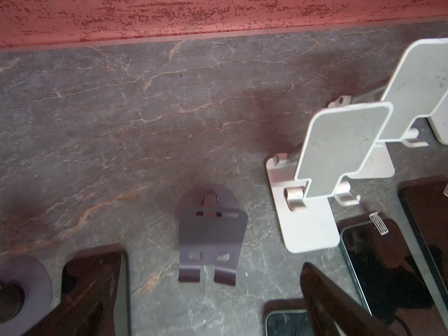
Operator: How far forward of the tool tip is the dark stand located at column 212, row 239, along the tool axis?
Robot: The dark stand located at column 212, row 239 is 6.6 cm ahead.
